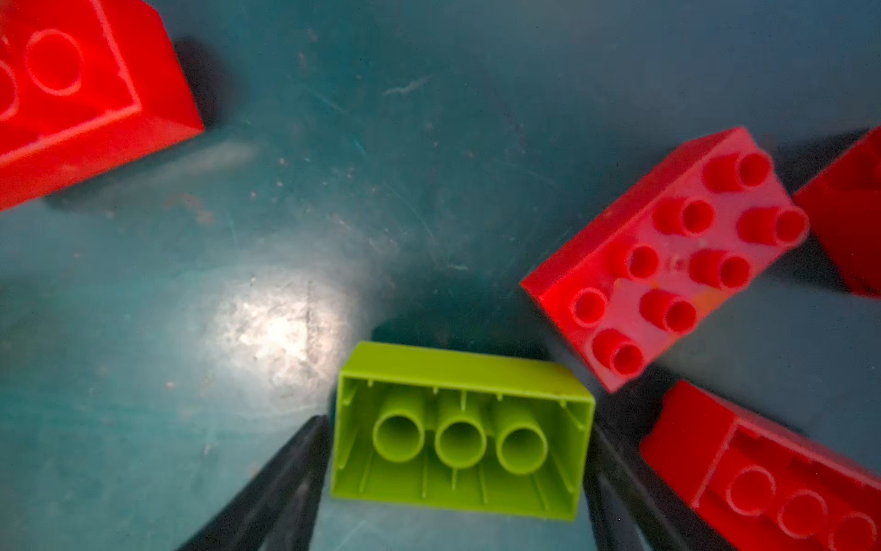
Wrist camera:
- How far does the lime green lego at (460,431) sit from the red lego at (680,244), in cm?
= 7
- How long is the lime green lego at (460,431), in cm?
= 6
